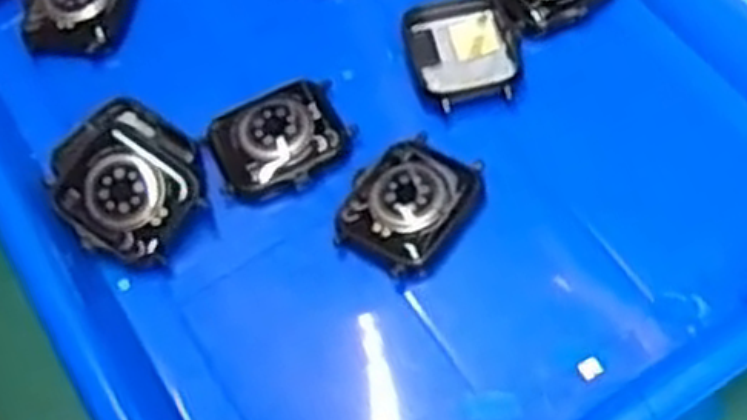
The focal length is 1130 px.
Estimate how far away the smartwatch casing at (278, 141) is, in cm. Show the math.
Edge pixels: (219, 170), (338, 115)
Actual span: about 4.4 cm
Span in pixels = sqrt((338 - 219)^2 + (170 - 115)^2) = 131 px
Depth = focal length * actual span / span in pixels = 1130 * 4.4 / 131 = 38.0 cm
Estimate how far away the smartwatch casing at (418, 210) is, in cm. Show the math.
Edge pixels: (445, 154), (379, 267)
Actual span: about 4.2 cm
Span in pixels = sqrt((445 - 379)^2 + (267 - 154)^2) = 131 px
Depth = focal length * actual span / span in pixels = 1130 * 4.2 / 131 = 36.2 cm
